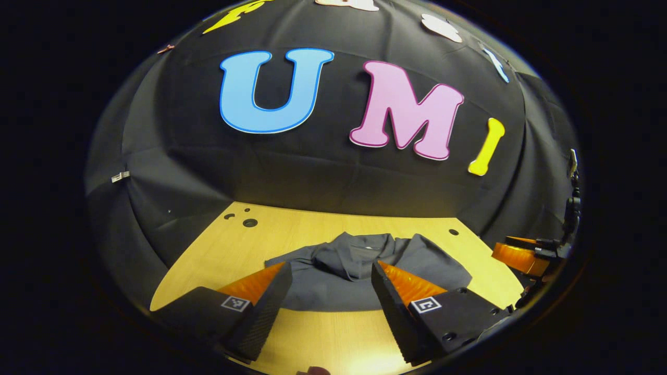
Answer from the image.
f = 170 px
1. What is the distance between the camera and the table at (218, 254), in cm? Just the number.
34
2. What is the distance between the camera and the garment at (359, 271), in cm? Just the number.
37
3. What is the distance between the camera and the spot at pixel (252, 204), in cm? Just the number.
62
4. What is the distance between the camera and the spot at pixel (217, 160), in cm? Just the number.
46
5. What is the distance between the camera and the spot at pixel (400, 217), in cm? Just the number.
66
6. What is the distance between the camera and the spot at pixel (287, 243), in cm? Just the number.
46
